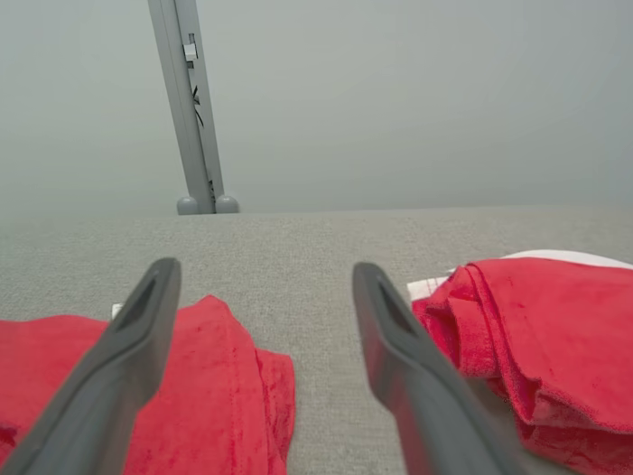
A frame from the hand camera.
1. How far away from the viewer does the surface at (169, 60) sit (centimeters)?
63.6 cm
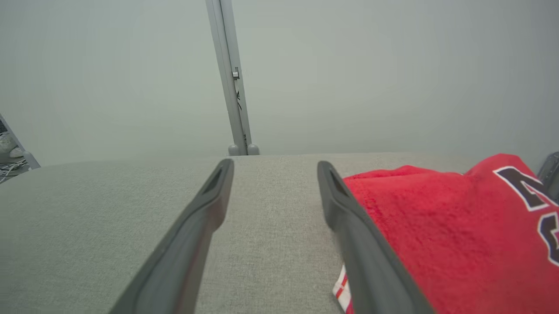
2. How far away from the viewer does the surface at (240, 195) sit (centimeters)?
32.5 cm
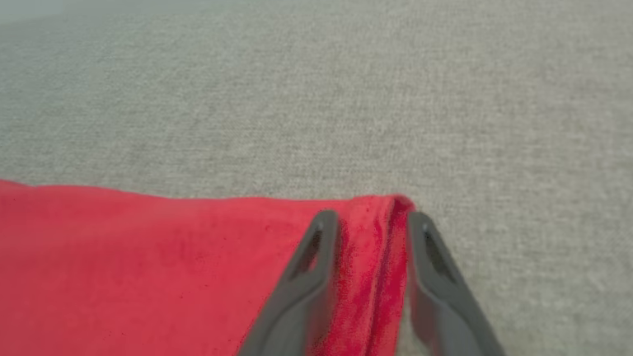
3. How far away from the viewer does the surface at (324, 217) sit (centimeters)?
10.1 cm
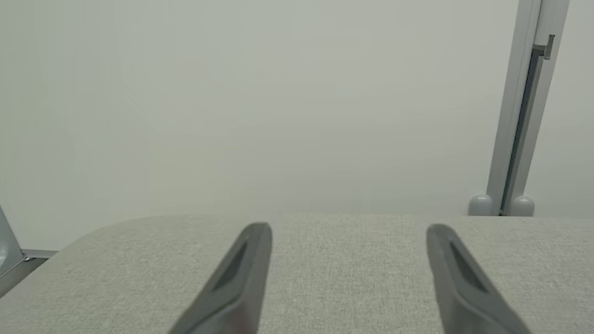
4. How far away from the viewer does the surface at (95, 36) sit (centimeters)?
71.0 cm
